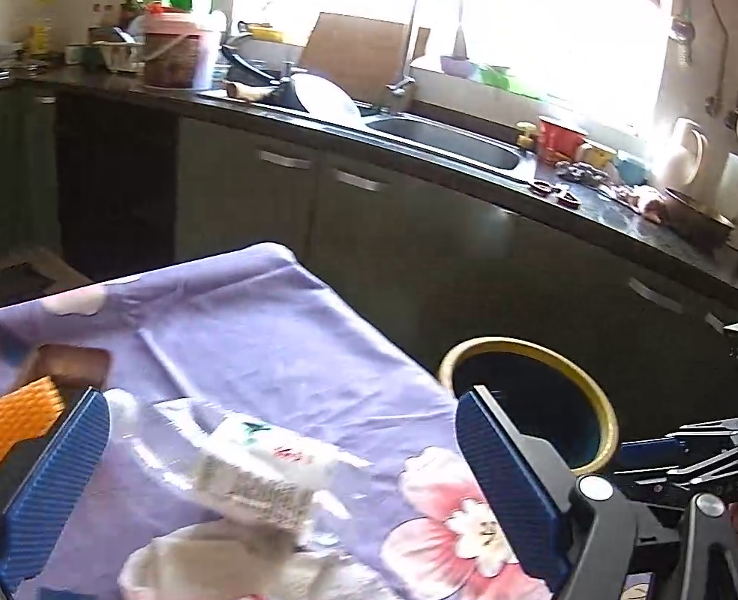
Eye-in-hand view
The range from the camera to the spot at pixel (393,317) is 979 millimeters.
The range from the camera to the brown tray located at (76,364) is 287 millimeters.
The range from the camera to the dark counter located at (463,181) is 798 millimeters.
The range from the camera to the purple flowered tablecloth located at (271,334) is 415 millimeters.
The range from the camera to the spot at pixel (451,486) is 317 millimeters.
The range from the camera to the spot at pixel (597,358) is 826 millimeters.
